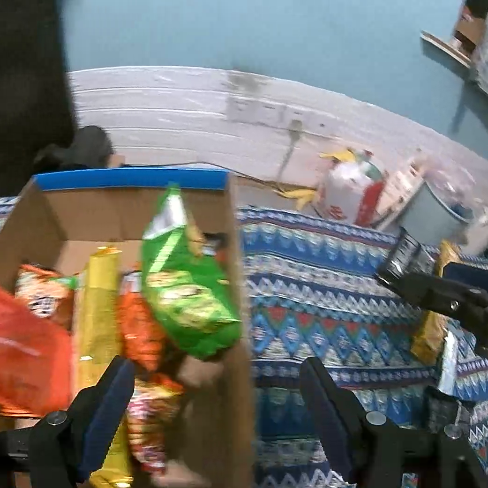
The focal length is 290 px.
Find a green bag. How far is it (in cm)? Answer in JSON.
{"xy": [184, 284], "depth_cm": 20.7}
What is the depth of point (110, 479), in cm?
15.4
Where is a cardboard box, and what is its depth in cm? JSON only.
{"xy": [67, 214], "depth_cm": 31.0}
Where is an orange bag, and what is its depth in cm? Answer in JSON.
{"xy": [15, 356], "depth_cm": 16.0}
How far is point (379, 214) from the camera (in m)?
0.851
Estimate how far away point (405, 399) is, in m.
0.275
